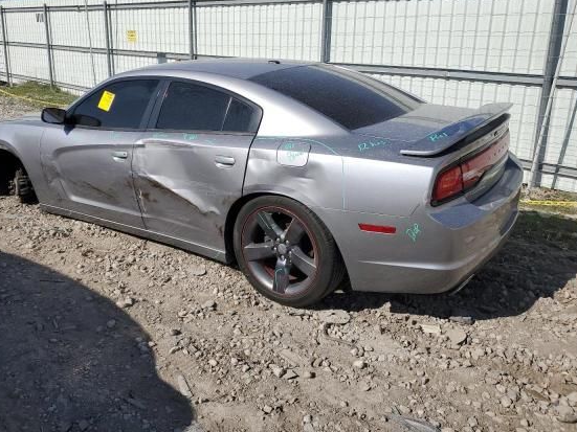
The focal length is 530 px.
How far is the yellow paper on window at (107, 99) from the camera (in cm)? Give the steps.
Edges: (110, 91), (102, 110)
True span ≈ 16.7 cm
Span in pixels = √((110 − 102)² + (110 − 91)²) = 21 px
Distance from the camera = focal length × true span / span in pixels = 530 × 16.7 / 21 = 421.5 cm
